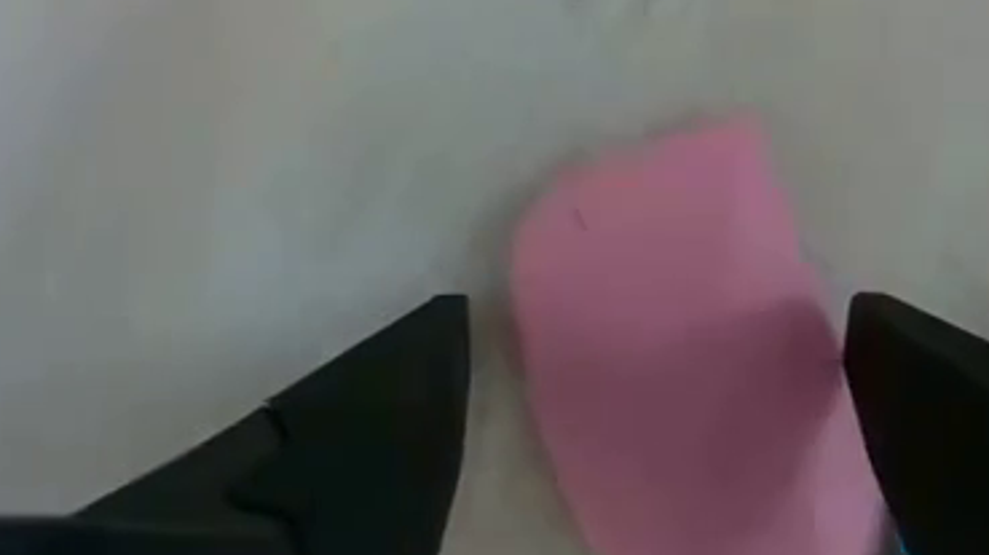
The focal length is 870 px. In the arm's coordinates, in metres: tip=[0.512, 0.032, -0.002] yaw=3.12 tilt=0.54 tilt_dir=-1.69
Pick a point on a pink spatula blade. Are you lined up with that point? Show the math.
Pink spatula blade: at (668, 387)
Spot straight below the gripper: (680, 341)
Offset right in the image ≈ -0.002 m
Offset up in the image ≈ -0.006 m
Image right, in the arm's axes = (cos(yaw), sin(yaw)) = (cos(3.12), sin(3.12)) = (-1.000, 0.022)
Image up, in the arm's axes = (-sin(yaw), cos(yaw)) = (-0.022, -1.000)
Move = offset right × image right + offset up × image up = -0.002 × (-1.000, 0.022) + (-0.006) × (-0.022, -1.000) = (0.002, 0.006) m
Goal = tip + move = (0.512, 0.032) + (0.002, 0.006) = (0.514, 0.038) m
Length of the move = √(0.002² + 0.006²) = 0.006 m
Lined up (within 0.02 m)? 0.006 < 0.02, so yes
